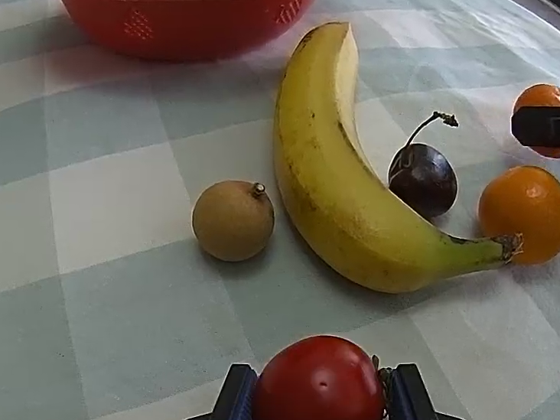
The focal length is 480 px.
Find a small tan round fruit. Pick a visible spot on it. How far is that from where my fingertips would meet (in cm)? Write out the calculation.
Where the fingertips would meet: at (320, 383), depth ~ 13.1 cm
Small tan round fruit: at (232, 221), depth ~ 15.2 cm
Forward = object depth - fingertip depth = 15.2 - 13.1 = 2.1 cm
Right of the fingertips ~ -2.9 cm
Down from the fingertips ~ -4.7 cm
Straight-line distance = sqrt(forward**2 + right**2 + down**2) = sqrt(2.1**2 + (-2.9)**2 + (-4.7)**2) = 5.9 cm
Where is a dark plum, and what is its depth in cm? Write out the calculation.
Location: (423, 182)
Edge pixels: (406, 141), (457, 180)
Span in pixels = sqrt((457 - 406)**2 + (180 - 141)**2) = 64 px
Real span ~ 2.6 cm
Distance = focal length * real span / span in pixels = 480 * 2.6 / 64 = 19.5 cm
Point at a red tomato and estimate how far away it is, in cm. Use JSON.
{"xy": [320, 397], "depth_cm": 10.9}
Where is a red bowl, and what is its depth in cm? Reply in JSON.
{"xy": [191, 22], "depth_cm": 19.9}
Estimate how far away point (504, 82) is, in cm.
28.2
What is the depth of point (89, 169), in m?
0.18
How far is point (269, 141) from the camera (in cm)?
20.7
